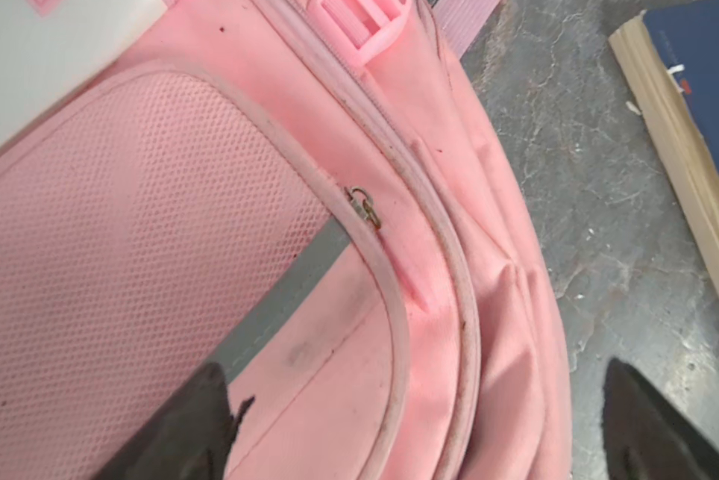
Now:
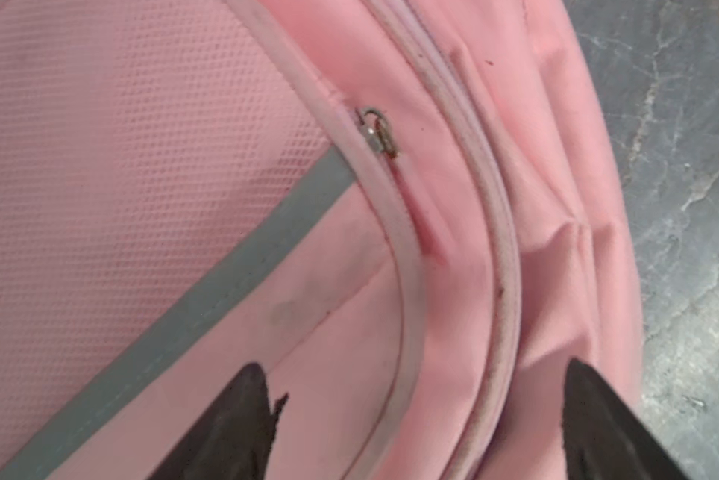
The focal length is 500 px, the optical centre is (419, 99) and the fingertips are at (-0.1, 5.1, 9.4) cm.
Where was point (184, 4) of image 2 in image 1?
[212, 118]
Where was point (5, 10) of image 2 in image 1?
[54, 134]
